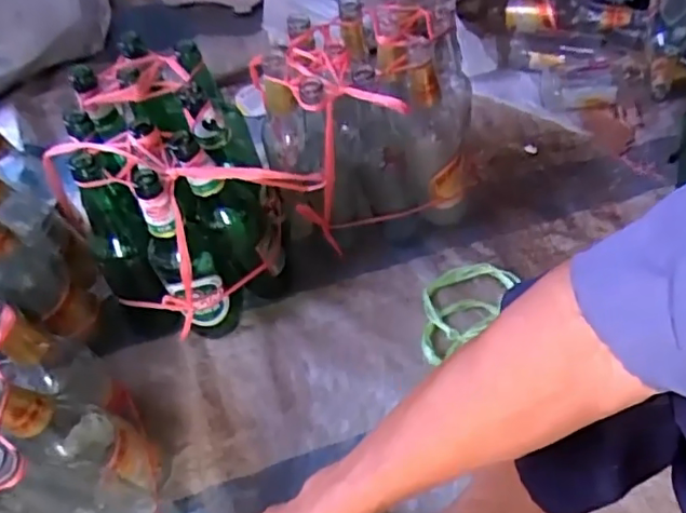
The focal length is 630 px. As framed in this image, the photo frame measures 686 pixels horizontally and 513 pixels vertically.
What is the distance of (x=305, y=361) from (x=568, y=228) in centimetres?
41.0

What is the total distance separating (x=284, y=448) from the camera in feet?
2.35

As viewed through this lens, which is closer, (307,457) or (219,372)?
(307,457)

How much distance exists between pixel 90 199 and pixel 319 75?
0.27 m

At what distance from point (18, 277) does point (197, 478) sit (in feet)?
0.93

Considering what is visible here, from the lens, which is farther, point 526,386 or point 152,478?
point 152,478

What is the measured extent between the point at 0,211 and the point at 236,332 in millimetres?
285

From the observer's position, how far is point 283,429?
2.395 ft

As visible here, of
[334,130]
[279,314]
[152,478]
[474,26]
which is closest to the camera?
[152,478]

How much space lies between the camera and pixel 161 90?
715mm

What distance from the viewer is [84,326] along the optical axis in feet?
2.53

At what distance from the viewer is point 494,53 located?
40.39 inches

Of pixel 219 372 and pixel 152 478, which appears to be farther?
pixel 219 372

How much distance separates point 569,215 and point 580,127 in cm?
18.3

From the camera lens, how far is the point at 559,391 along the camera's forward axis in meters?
0.30

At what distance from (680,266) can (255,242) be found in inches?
21.90

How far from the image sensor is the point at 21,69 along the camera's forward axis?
3.105 feet

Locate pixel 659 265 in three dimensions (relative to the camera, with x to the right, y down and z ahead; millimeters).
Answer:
(135, 4, 257)

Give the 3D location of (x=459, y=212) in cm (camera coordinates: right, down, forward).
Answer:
(15.9, -5.9, 84.5)

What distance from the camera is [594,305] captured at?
0.918 feet

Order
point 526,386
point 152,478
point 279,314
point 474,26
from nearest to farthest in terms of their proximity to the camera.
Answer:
point 526,386, point 152,478, point 279,314, point 474,26

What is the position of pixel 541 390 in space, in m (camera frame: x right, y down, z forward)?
(0.100, 0.067, 0.304)

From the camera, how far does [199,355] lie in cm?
79.0
